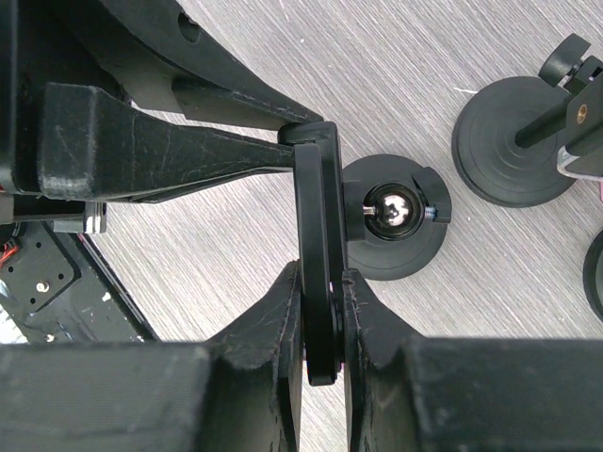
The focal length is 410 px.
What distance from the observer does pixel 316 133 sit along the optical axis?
0.526 feet

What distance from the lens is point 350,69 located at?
37.4 cm

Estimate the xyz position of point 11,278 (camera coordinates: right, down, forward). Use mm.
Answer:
(-293, 53, 435)

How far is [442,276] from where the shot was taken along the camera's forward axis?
356 millimetres

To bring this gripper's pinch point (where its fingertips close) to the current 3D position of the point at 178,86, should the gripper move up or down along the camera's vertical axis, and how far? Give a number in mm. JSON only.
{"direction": "up", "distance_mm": 61}

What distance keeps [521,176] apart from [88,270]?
0.42 meters

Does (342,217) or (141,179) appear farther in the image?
(342,217)

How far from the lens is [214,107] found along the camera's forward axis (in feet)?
0.50

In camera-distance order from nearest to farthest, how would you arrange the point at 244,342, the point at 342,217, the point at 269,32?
the point at 244,342 → the point at 342,217 → the point at 269,32

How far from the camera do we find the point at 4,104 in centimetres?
8.1

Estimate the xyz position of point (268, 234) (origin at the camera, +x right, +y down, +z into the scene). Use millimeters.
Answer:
(-31, 8, 389)

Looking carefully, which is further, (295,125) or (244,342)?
(295,125)

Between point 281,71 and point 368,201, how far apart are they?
26.6 centimetres

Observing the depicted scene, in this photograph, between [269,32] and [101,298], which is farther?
[101,298]

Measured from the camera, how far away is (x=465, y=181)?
1.136 ft

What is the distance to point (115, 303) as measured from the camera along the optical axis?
42.0cm

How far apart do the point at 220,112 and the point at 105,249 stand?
322 mm

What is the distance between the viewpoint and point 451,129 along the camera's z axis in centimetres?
35.5

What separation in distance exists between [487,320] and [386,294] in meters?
0.09

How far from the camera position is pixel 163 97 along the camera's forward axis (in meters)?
0.14

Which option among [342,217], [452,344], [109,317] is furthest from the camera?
[109,317]

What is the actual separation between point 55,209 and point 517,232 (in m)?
0.34

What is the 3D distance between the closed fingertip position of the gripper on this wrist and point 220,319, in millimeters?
274

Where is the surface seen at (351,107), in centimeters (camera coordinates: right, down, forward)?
(4.7, -10.9, 37.4)

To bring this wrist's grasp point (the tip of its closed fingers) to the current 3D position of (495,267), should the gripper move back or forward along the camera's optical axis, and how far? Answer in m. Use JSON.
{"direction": "forward", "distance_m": 0.197}

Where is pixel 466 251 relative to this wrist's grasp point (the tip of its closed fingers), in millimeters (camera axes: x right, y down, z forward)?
(138, 6, 202)

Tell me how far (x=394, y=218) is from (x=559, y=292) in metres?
0.26
